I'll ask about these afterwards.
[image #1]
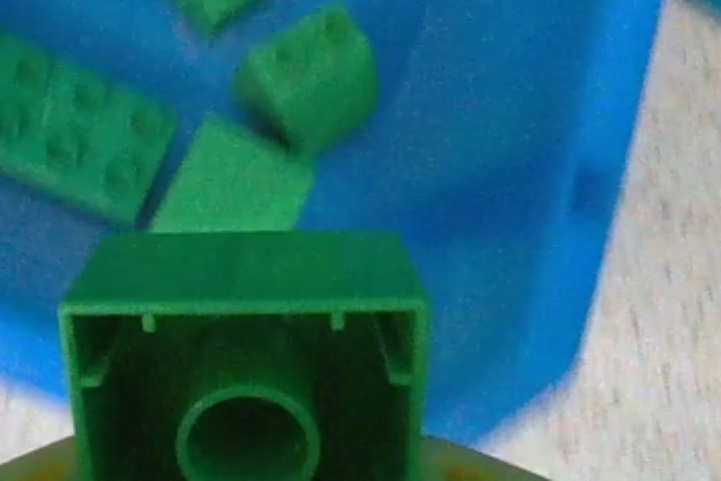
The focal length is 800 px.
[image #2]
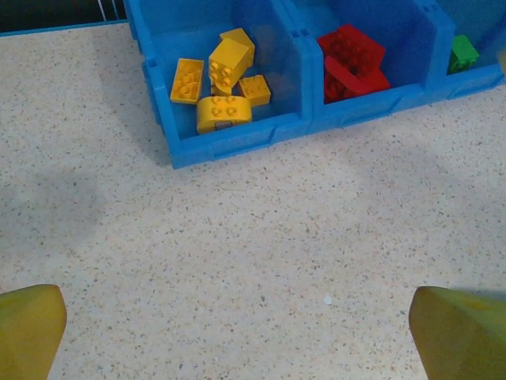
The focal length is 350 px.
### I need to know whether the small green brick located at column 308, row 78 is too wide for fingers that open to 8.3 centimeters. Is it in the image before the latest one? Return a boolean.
false

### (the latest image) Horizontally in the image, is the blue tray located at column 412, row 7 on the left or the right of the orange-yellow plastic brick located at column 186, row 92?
right

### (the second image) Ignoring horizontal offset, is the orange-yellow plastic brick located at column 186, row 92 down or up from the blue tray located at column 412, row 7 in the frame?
down

